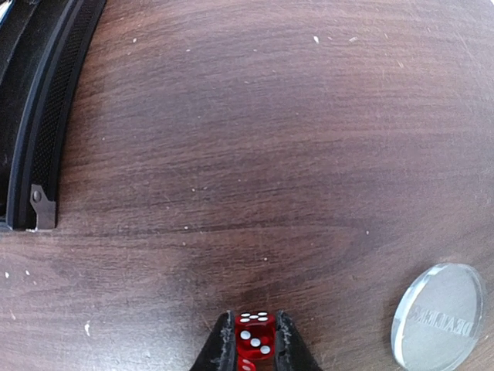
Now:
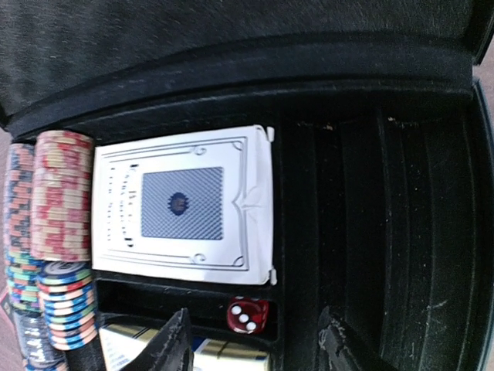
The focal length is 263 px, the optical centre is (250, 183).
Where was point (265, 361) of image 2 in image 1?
out of view
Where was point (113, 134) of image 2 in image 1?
out of view
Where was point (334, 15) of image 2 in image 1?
out of view
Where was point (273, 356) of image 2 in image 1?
out of view
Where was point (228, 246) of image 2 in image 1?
out of view
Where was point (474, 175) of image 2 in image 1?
out of view
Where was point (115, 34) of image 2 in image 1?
out of view
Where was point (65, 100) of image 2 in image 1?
out of view
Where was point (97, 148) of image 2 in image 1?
out of view
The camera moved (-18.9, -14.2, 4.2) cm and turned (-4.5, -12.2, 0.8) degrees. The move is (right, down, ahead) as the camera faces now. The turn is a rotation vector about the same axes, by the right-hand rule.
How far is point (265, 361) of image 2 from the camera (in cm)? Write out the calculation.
In image 1: out of view, so can't triangulate
Depth by eye ≈ 9.3 cm
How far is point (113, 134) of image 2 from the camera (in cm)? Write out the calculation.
In image 1: out of view, so can't triangulate
Depth by eye ≈ 12.5 cm
